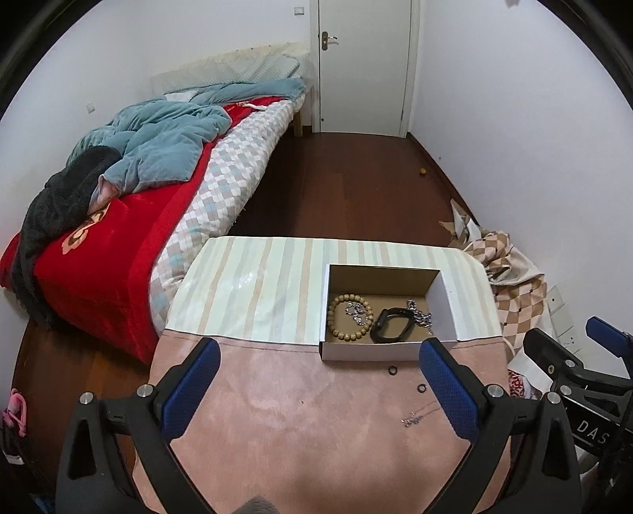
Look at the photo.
(1) Estimate how far from the lens the spot at pixel <482, 224> is. Give it in millimetres. A rough figure will do. Just the number.
Solution: 1080
(2) Estimate how far from the lens the spot at pixel <288, 74> is. Give it in millimetres. A rough figure will do. Just the number.
Solution: 1535
(3) Estimate how far from the lens the spot at pixel <179, 351> is. Give it in millimetres. A rough figure will do. Just the number.
Solution: 325
